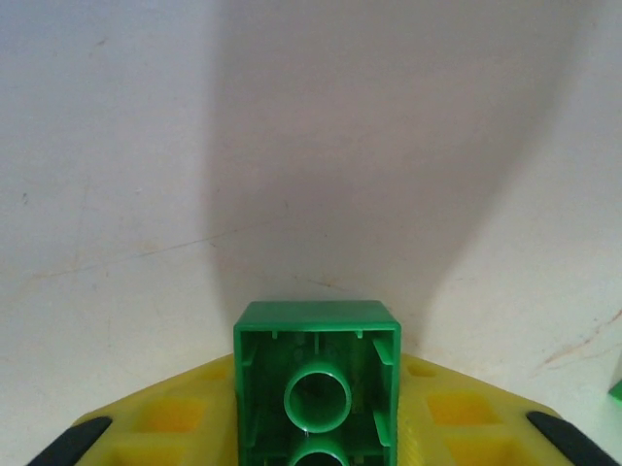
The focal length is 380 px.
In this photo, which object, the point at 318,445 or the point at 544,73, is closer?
the point at 318,445

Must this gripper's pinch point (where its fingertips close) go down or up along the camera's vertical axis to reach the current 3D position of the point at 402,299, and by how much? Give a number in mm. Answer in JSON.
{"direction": "up", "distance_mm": 18}

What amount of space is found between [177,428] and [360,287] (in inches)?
1.99

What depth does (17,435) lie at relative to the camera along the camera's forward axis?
0.306 feet

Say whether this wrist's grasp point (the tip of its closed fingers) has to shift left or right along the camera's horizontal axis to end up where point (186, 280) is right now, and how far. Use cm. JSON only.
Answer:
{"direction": "left", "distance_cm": 3.2}

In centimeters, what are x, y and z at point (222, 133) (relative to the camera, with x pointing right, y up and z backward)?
(-2.2, 2.4, -9.3)

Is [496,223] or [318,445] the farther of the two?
[496,223]

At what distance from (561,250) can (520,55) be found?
0.168ft

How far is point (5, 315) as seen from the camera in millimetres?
92

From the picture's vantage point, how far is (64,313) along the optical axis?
92mm

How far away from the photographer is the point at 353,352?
0.081 metres

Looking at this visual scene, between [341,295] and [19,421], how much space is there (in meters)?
0.085

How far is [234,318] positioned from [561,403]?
0.089 meters

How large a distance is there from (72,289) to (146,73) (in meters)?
0.055

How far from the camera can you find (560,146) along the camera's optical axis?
0.097 m

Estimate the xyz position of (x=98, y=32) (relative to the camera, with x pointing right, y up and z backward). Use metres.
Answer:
(-0.050, 0.047, -0.090)

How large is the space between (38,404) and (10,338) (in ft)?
0.058

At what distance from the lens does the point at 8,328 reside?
9.2 centimetres

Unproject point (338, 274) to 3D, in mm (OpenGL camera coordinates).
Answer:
(7, -10, -96)

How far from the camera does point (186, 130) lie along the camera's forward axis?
3.62 inches

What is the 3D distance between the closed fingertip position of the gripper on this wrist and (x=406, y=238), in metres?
0.040

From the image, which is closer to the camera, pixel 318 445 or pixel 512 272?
pixel 318 445

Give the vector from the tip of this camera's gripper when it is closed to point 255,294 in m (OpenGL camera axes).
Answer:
(-0.016, 0.019, -0.001)

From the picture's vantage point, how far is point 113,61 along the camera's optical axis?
0.296ft

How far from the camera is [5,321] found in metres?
0.092
